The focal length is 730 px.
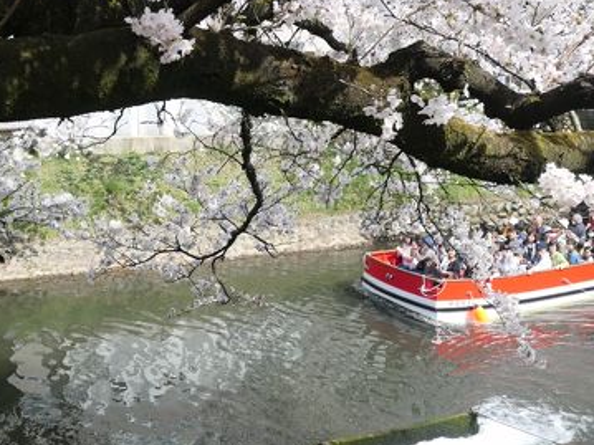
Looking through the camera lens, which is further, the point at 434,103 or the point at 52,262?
the point at 52,262

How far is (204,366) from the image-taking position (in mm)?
11732

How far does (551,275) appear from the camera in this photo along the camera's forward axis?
1592cm

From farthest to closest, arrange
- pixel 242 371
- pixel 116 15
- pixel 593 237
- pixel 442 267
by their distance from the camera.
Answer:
pixel 593 237
pixel 442 267
pixel 242 371
pixel 116 15

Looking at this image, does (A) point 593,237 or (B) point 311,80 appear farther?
(A) point 593,237

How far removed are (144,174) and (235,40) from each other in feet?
49.2

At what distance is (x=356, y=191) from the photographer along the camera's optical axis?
2004cm

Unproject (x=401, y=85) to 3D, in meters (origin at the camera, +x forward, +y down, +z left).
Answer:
(3.56, -0.67, -0.51)

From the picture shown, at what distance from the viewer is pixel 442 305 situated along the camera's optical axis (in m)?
14.3

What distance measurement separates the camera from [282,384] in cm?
1116

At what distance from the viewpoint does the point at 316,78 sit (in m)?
3.37

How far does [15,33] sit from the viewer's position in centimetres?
327

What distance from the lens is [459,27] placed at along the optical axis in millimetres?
4366

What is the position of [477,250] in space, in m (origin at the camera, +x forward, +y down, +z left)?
(7.28, 0.28, -1.81)

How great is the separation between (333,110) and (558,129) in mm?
1690

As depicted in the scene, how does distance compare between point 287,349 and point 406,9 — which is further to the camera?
point 287,349

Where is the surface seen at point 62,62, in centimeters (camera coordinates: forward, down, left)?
(281, -61, 90)

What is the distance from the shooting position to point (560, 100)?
342 cm

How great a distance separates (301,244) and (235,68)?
51.5 feet

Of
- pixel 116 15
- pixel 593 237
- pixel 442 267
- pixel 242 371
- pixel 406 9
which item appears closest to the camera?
pixel 116 15

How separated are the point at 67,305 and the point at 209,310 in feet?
9.19

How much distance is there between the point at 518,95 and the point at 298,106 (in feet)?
3.84

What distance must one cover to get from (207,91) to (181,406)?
7956 millimetres
